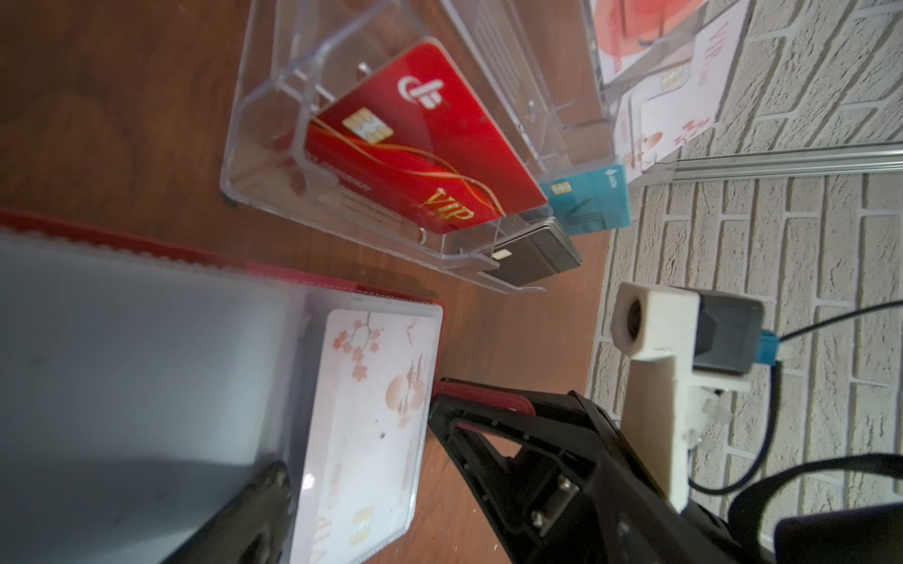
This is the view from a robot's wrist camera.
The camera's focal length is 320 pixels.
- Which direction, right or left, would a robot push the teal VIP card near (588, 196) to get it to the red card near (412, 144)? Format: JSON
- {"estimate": "left"}
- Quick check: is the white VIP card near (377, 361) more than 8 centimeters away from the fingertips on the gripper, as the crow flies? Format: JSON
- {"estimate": false}
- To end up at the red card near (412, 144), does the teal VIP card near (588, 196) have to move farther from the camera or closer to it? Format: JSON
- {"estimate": "closer"}
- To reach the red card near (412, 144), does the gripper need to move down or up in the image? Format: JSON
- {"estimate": "up"}
